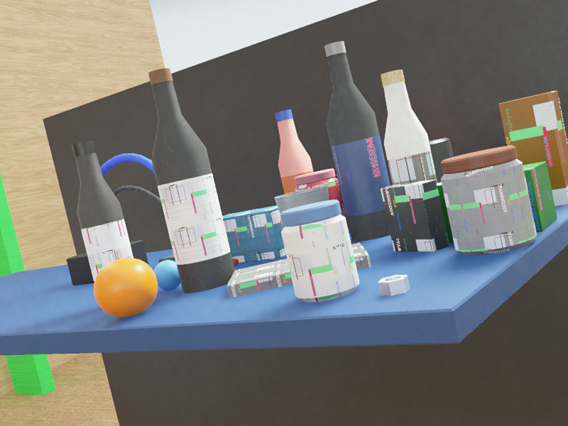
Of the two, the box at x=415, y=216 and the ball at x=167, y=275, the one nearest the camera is the box.
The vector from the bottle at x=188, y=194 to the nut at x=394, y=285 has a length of 37 centimetres.
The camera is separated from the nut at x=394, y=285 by 68 centimetres.
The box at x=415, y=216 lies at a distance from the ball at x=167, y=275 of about 36 centimetres.
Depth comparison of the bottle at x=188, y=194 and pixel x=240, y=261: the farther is pixel x=240, y=261.
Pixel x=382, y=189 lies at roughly 92 centimetres from the camera.
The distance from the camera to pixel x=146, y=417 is 216 centimetres.
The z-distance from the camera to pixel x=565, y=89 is 130 centimetres.
